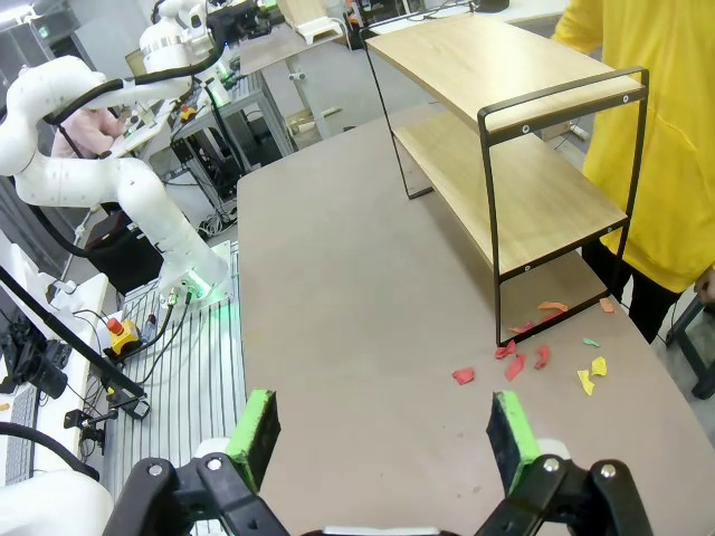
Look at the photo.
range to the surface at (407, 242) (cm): 75
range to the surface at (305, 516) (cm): 47
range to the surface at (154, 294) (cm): 112
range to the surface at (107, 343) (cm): 99
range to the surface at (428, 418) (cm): 52
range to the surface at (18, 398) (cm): 84
